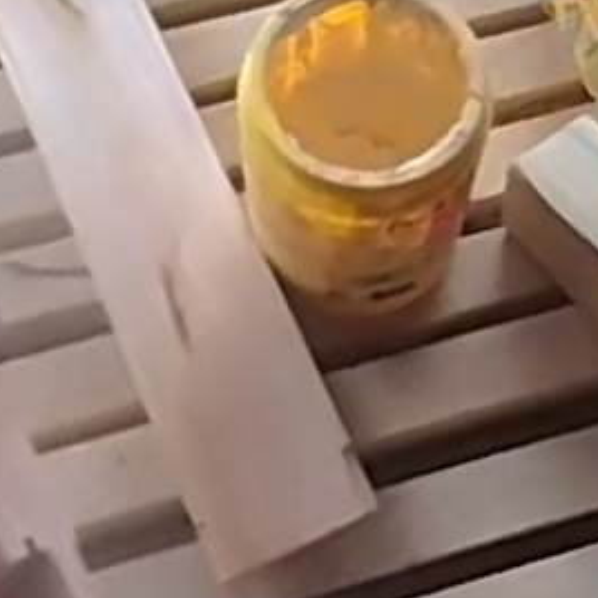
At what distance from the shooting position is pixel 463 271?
2.115 ft

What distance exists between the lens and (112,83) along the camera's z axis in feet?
2.078

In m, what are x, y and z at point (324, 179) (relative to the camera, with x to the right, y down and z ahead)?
(0.009, -0.042, 0.500)

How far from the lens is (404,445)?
0.605m

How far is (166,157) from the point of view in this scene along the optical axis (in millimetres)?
619

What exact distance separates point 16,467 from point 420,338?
259 mm

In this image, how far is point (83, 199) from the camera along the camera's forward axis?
614 millimetres

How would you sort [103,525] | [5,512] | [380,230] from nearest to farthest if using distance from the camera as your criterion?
[5,512] < [380,230] < [103,525]

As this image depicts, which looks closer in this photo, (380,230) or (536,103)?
(380,230)

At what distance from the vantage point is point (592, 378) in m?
0.613

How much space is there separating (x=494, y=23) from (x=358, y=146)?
12.2cm

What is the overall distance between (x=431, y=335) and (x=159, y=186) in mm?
137

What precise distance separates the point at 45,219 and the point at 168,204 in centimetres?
6.9

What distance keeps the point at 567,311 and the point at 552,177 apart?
0.202 feet

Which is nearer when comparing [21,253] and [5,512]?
[5,512]

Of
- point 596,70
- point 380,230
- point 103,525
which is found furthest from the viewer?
point 596,70

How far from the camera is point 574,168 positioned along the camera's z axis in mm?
605

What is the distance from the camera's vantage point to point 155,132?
624mm

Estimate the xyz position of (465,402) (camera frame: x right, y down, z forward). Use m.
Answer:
(0.072, 0.044, 0.613)

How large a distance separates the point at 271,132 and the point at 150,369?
0.448ft

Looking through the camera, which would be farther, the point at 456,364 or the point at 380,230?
the point at 456,364

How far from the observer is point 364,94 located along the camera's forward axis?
592mm

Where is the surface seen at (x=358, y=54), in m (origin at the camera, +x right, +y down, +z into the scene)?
(0.024, -0.101, 0.583)
